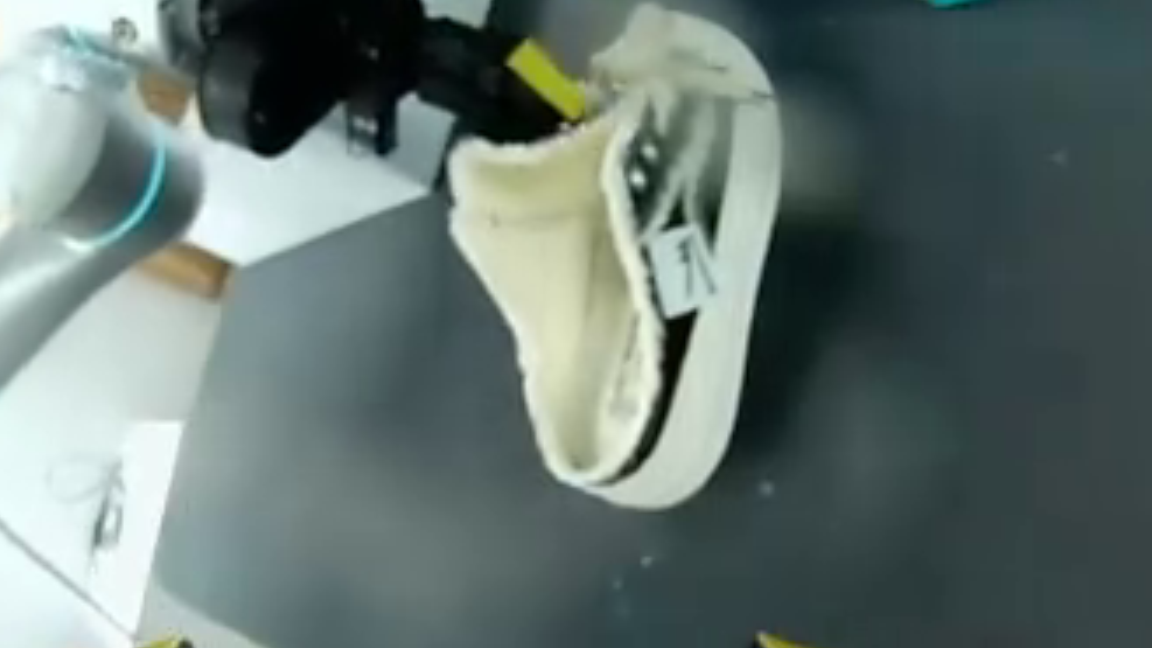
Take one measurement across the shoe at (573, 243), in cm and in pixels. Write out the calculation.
Physical span ≈ 13.9 cm
Edge pixels: (453, 220), (759, 280)
Span in pixels = √((759 - 453)² + (280 - 220)²) = 312 px
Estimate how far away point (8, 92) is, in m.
0.32
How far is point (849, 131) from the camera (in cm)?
30.4
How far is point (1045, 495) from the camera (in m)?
0.20
